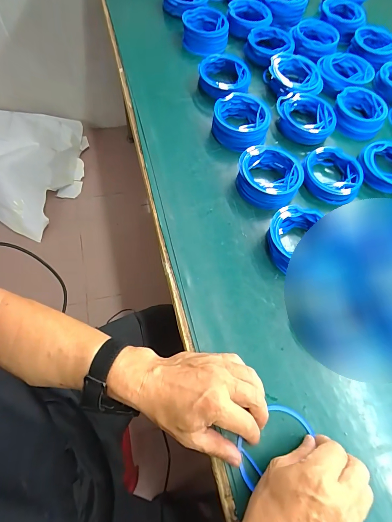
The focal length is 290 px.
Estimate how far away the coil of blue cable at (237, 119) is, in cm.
52.2
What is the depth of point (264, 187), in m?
0.45
